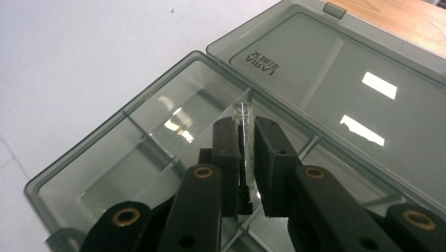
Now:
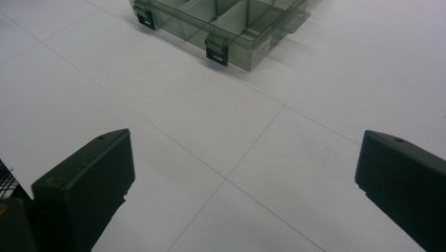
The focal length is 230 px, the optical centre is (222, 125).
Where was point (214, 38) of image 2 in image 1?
out of view
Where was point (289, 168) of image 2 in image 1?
out of view
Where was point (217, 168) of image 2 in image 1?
out of view
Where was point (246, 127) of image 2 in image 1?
out of view
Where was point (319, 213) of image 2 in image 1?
out of view
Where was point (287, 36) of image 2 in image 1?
out of view
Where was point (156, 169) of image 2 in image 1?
out of view
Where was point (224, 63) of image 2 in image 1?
out of view
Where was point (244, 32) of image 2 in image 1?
out of view
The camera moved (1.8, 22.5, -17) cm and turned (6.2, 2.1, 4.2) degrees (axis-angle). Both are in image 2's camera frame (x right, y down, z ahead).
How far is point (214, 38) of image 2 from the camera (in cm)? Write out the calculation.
Same point in image 1: out of view, so can't triangulate
Estimated depth: about 23.1 cm
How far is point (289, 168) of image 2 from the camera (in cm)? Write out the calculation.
Same point in image 1: out of view, so can't triangulate
Estimated depth: about 19.0 cm
